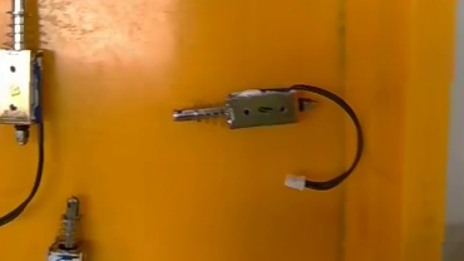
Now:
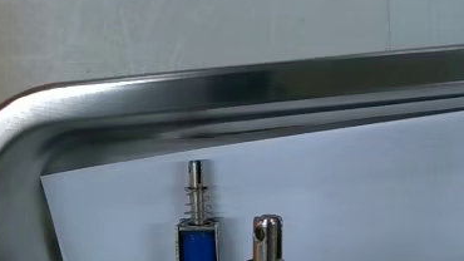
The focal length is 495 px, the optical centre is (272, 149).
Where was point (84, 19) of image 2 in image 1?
out of view
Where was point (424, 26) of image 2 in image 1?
out of view
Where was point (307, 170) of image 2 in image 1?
out of view
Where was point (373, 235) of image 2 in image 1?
out of view
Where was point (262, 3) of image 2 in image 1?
out of view
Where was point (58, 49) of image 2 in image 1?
out of view
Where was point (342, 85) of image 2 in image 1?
out of view
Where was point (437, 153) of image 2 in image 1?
out of view
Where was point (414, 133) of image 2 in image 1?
out of view
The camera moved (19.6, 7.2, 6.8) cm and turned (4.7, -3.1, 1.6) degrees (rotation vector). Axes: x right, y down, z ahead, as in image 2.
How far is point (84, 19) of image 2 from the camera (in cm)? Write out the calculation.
In image 1: out of view, so can't triangulate
Depth ≈ 17.1 cm
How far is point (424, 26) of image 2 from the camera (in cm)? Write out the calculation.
In image 1: out of view, so can't triangulate
Depth ≈ 18.1 cm
